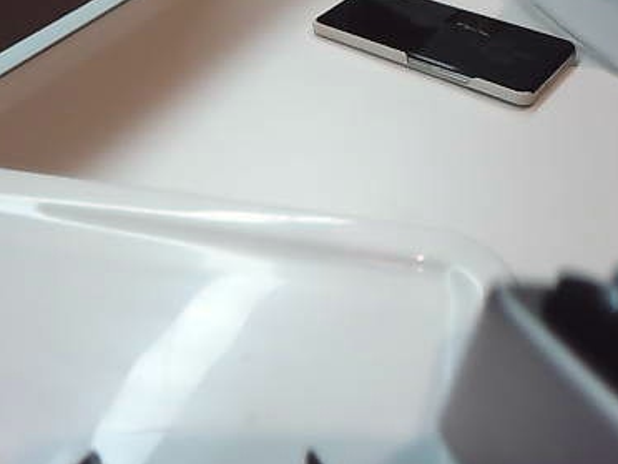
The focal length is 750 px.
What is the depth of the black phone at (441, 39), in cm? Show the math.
Actual span ≈ 15.6 cm
Edges: (338, 5), (555, 77)
Apparent span = √((555 - 338)² + (77 - 5)²) = 229 px
Distance from the camera = focal length · actual span / apparent span = 750 · 15.6 / 229 = 51.1 cm
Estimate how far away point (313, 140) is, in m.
0.430
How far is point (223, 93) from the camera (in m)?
0.468
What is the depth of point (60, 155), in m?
0.425
